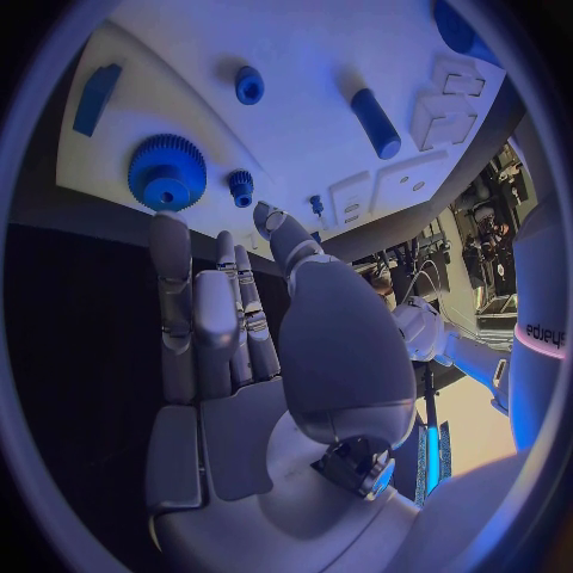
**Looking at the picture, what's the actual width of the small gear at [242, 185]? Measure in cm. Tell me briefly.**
The physical width of the small gear at [242, 185] comes out to 2.2 centimeters.

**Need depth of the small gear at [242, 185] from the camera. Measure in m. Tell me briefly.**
The small gear at [242, 185] has a depth from the camera of 0.124 meters.

